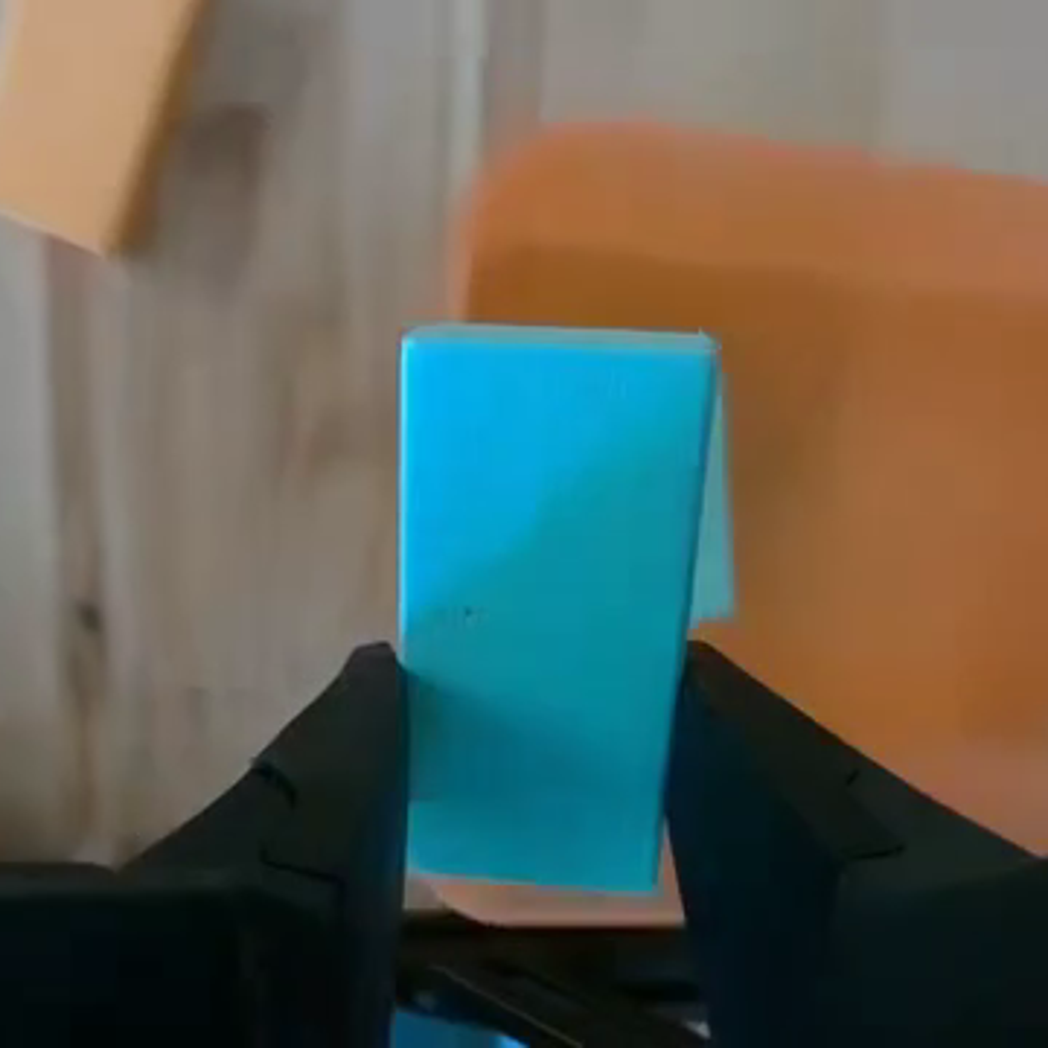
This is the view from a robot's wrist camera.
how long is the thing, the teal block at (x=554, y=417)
~2.3 inches

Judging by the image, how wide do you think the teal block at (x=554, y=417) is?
~1.1 inches

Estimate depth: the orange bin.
~8.8 inches

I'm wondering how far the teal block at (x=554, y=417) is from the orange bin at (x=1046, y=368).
~7.6 inches

